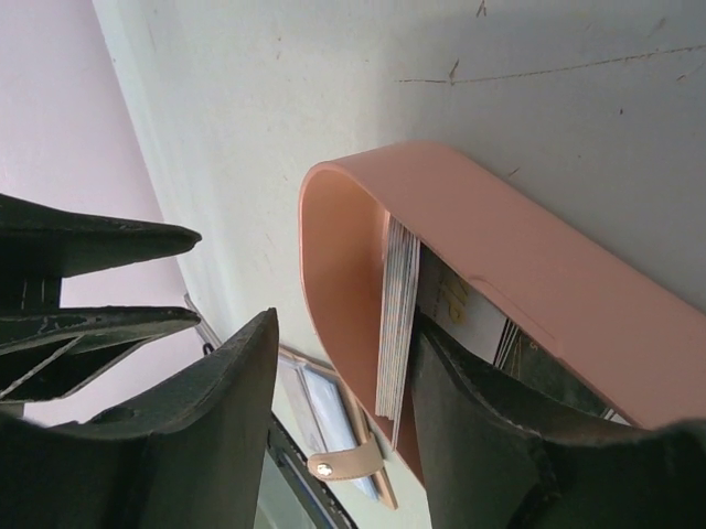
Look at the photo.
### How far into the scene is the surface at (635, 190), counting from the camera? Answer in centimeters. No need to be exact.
11

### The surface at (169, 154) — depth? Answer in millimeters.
582

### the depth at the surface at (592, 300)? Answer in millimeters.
104

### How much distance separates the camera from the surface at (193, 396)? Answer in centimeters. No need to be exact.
8

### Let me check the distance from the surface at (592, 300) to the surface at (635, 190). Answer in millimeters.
31

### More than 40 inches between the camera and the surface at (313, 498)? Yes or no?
No.

